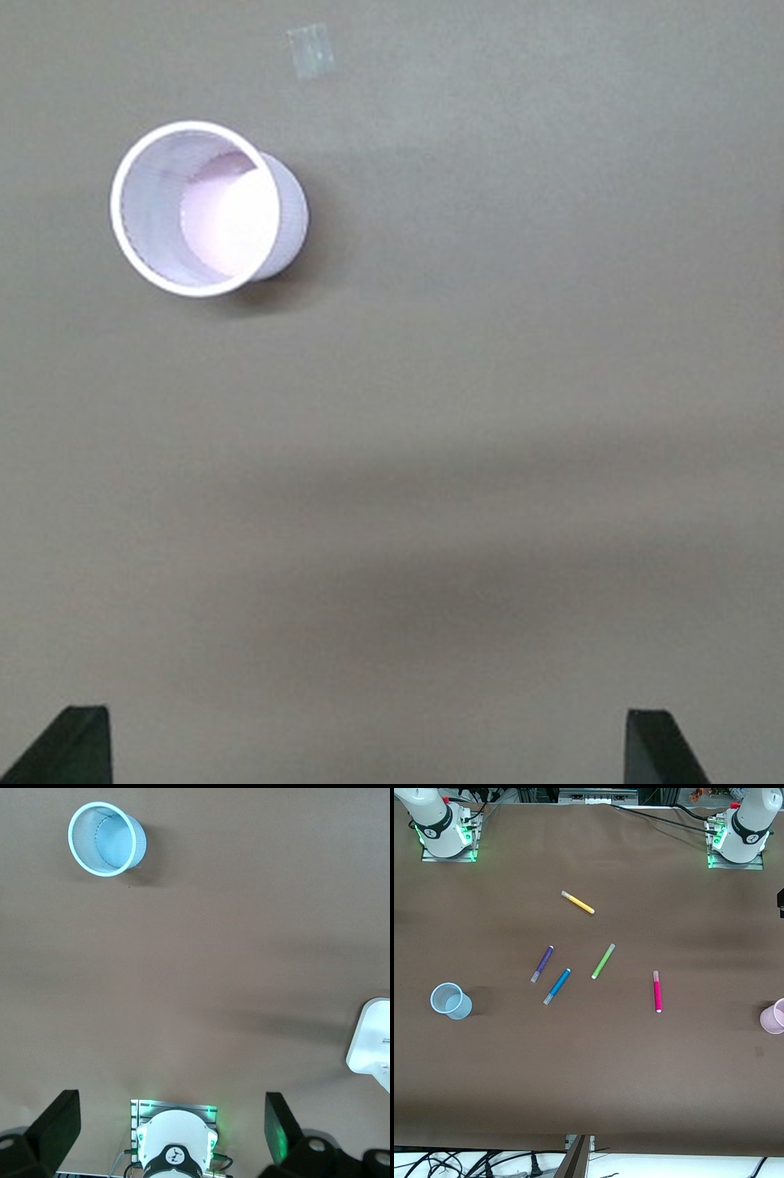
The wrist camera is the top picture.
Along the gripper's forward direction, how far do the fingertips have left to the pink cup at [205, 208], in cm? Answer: 39.6 centimetres along the approach axis.
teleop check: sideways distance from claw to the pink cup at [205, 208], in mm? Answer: From here, 128 millimetres to the left.
